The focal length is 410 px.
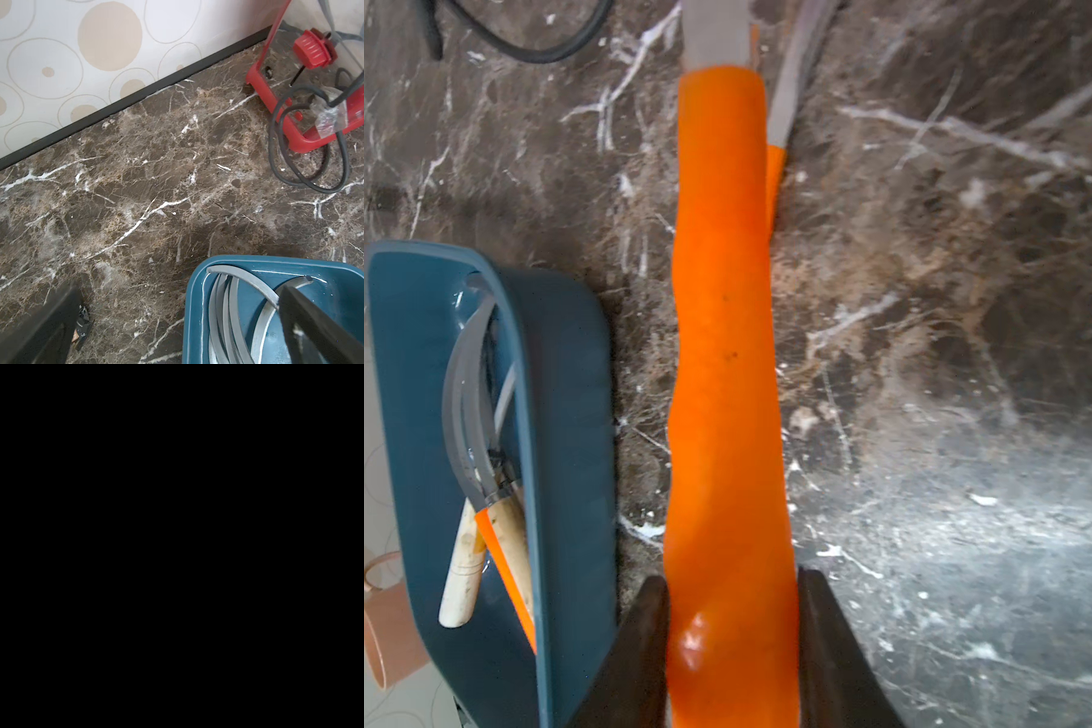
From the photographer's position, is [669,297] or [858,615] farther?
[669,297]

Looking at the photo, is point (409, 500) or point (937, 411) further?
point (409, 500)

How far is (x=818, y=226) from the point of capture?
175 mm

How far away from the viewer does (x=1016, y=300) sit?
0.137 meters

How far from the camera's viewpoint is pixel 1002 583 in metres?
0.153

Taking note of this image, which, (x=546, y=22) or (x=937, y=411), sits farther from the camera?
(x=546, y=22)

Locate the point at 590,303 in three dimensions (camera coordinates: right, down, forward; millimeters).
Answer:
(-84, -35, 249)

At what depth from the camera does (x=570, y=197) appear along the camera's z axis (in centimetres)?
27.4

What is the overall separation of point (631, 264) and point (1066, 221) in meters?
0.206

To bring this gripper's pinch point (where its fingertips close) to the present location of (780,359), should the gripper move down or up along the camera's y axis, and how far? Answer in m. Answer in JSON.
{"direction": "up", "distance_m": 0.052}

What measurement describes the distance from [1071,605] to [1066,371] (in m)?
0.078

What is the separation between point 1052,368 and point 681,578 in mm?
135

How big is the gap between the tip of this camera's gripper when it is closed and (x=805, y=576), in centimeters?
1.8

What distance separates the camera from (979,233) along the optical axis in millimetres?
141

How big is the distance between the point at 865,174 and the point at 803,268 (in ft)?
0.139

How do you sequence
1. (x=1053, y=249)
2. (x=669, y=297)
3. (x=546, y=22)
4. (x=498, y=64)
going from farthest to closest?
1. (x=498, y=64)
2. (x=546, y=22)
3. (x=669, y=297)
4. (x=1053, y=249)

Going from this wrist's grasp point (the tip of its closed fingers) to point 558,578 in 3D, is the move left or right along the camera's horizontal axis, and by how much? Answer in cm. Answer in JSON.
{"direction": "left", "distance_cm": 10.1}

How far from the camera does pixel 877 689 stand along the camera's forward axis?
6.2cm

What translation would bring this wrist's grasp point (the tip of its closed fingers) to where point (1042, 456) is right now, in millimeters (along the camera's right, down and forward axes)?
(107, -20, 44)

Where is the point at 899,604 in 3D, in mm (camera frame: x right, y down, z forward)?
(76, 99, 179)

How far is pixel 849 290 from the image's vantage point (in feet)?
0.561

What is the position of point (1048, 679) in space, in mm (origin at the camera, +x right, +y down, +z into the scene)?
(119, 109, 149)

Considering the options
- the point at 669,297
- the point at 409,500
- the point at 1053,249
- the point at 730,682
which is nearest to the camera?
the point at 730,682

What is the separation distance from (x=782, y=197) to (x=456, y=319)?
33.3 cm

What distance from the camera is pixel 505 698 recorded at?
34.5cm

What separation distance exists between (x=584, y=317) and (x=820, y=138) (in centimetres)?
15.5

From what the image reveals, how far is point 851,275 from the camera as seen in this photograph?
0.170 meters
